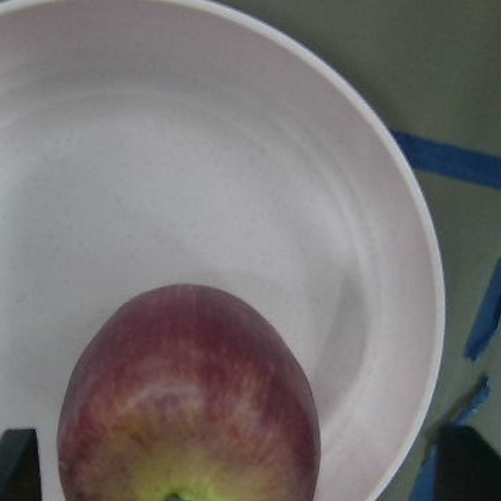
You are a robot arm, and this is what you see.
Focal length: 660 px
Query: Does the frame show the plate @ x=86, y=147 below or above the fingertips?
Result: In the frame, the plate @ x=86, y=147 is above the fingertips.
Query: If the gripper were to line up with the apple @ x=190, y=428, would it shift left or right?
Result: Going by the photo, left.
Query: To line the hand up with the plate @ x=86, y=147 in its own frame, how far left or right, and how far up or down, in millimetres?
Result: The gripper should go 45 mm left and 71 mm up.
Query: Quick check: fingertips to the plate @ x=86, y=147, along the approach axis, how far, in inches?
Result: Estimated 2.5 in.
